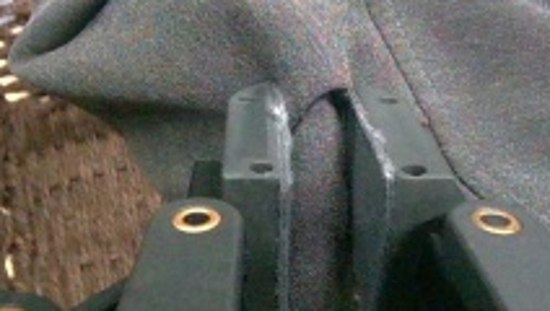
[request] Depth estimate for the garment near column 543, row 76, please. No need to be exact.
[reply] 113mm
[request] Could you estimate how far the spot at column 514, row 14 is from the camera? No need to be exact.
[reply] 117mm
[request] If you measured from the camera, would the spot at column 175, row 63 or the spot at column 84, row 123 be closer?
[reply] the spot at column 175, row 63
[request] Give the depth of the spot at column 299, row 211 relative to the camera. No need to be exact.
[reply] 92mm
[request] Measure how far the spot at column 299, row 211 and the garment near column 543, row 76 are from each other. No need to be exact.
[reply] 60mm
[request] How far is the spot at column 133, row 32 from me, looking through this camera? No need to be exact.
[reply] 107mm
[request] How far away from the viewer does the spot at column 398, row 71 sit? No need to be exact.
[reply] 114mm
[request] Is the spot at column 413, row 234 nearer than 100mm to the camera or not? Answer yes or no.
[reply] yes
